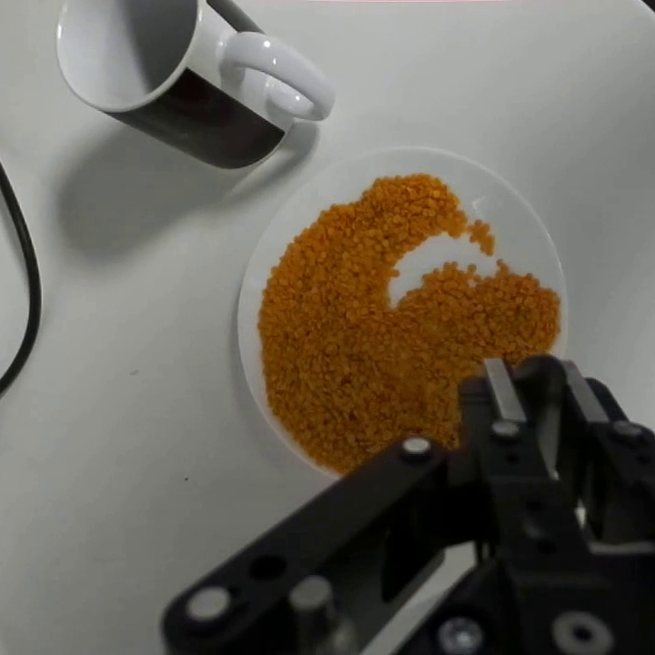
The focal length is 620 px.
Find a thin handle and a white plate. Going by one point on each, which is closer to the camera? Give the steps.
Thin handle: at (253, 51), depth ≈ 29.8 cm
White plate: at (491, 201), depth ≈ 33.8 cm
Compare the depths: 29.8 < 33.8
Closer to the camera: thin handle
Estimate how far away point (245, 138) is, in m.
0.359
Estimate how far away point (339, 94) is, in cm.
37.6
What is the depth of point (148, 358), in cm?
40.6
